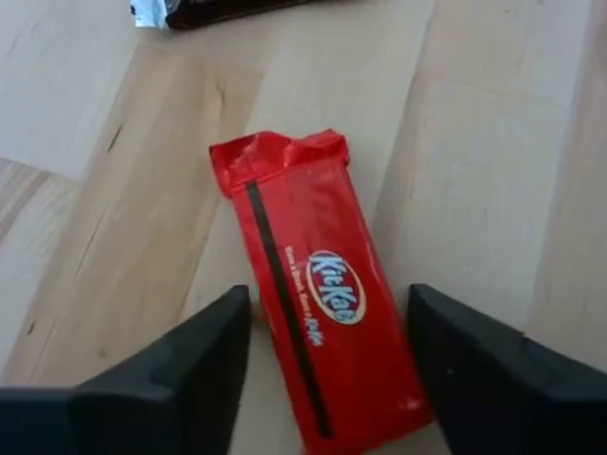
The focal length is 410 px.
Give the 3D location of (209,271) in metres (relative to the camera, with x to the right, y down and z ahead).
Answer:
(-0.027, 0.012, 0.115)

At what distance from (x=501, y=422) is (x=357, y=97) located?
91mm

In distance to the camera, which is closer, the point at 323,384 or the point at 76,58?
the point at 323,384

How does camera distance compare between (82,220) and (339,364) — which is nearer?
(339,364)

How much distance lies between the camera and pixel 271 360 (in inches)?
4.31

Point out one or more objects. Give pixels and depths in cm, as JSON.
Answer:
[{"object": "red KitKat", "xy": [319, 297], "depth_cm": 9.9}]

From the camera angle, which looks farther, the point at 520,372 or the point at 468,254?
the point at 468,254

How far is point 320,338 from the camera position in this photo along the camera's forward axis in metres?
0.10

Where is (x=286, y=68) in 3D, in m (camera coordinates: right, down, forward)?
(-0.005, -0.049, 0.126)

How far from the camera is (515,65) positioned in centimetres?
12.3

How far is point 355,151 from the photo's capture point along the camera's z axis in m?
0.12

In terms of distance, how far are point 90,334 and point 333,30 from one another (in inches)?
4.54

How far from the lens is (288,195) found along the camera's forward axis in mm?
105

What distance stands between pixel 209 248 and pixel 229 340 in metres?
0.04

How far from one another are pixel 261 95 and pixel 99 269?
70mm

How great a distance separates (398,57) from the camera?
0.409 feet

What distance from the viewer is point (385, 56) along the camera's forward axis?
0.410 feet

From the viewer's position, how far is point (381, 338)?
9.8cm
